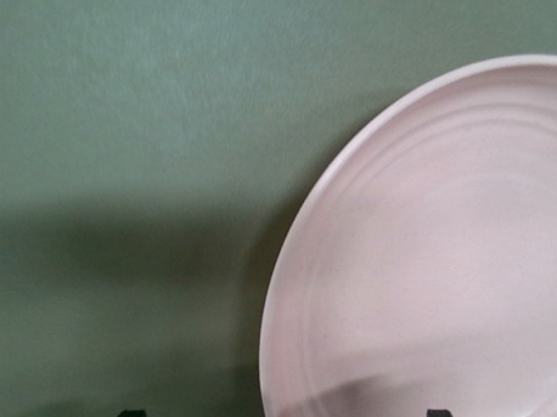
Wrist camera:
measured depth of pixel [360, 137]: 14.7cm
pixel [460, 407] compared to pixel [22, 197], nearer: pixel [22, 197]
lens-to-pixel [445, 176] distance: 17.2cm
pixel [304, 229]/pixel [489, 163] closer to camera: pixel [304, 229]
